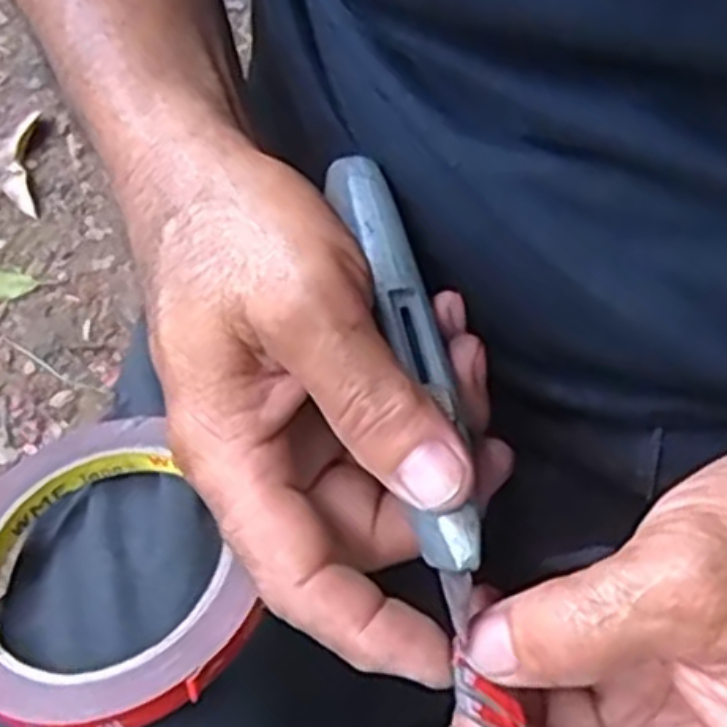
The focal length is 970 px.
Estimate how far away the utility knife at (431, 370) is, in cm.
26.3
